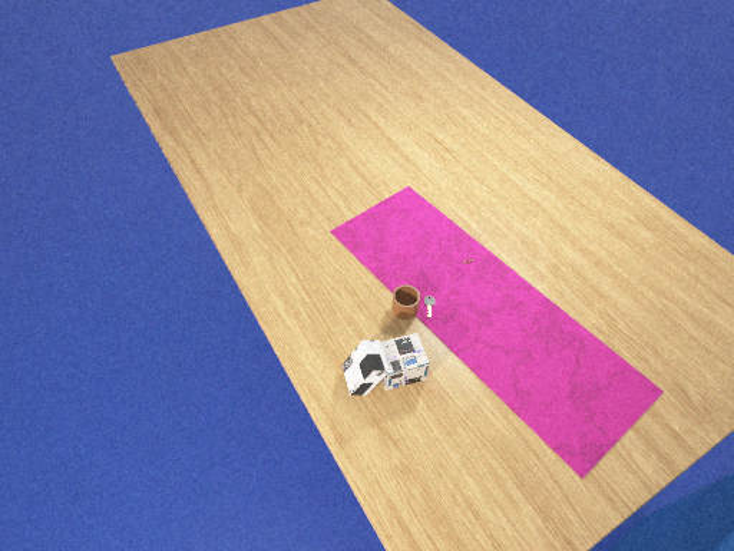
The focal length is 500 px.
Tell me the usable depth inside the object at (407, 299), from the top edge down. 3.4 centimeters
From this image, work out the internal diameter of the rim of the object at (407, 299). 3.9 centimeters
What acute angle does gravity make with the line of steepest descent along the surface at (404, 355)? 90°
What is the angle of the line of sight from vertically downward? 37°
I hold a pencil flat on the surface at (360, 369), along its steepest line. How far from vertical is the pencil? 29°
